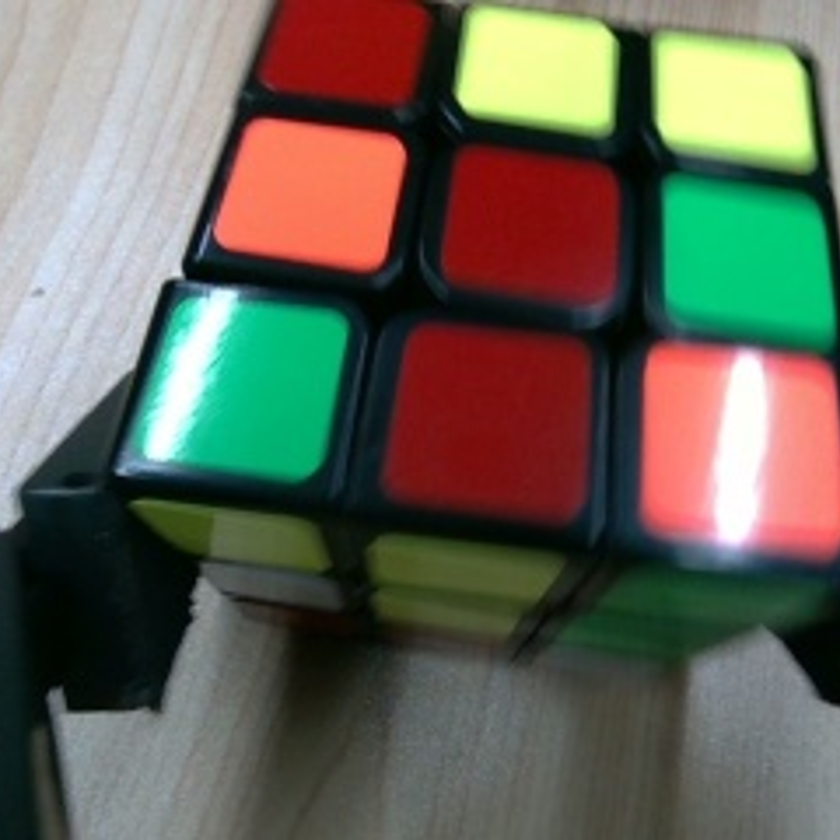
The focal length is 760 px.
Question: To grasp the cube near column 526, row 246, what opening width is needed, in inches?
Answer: Maybe 0.7 inches.

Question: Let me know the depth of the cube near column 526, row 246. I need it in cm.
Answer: Its depth is about 6.2 centimetres.

